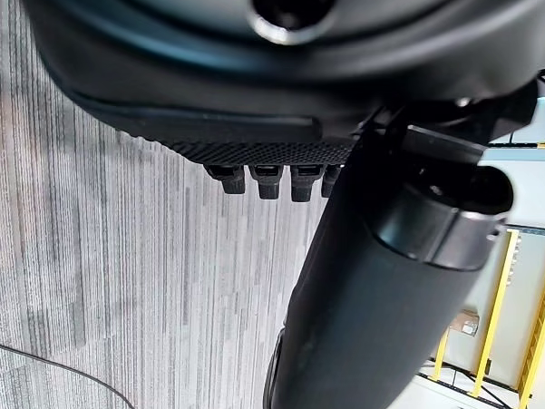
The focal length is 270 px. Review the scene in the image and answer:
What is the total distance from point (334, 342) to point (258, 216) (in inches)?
40.75

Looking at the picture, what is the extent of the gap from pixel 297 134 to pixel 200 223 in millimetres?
851

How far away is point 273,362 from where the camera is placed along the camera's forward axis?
90 millimetres

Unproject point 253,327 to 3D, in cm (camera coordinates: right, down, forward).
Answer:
(-8.2, 53.5, 117.2)

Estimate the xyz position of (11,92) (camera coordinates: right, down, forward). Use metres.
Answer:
(-0.457, -0.195, 0.515)

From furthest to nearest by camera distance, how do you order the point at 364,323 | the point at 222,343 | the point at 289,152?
the point at 222,343
the point at 289,152
the point at 364,323

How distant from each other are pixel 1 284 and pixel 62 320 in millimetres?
141

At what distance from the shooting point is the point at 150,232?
752 millimetres

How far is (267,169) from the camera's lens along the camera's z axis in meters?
0.168

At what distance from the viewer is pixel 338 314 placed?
0.066 m

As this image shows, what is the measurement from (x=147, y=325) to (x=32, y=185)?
447 millimetres

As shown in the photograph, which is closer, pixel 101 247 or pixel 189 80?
pixel 189 80

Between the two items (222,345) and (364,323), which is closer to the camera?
(364,323)

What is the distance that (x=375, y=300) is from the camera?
0.204 feet

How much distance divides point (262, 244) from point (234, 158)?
3.485ft

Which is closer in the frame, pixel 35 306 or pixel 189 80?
pixel 189 80

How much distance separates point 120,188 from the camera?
0.678 metres

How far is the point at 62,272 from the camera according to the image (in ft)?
1.981

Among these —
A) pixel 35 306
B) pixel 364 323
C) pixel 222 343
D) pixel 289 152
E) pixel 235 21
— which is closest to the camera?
pixel 235 21

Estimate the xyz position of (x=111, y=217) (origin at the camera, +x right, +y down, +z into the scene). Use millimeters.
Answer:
(-377, 31, 670)

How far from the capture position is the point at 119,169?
67.1 cm

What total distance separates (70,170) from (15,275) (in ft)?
0.730

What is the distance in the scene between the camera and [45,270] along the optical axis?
0.582m
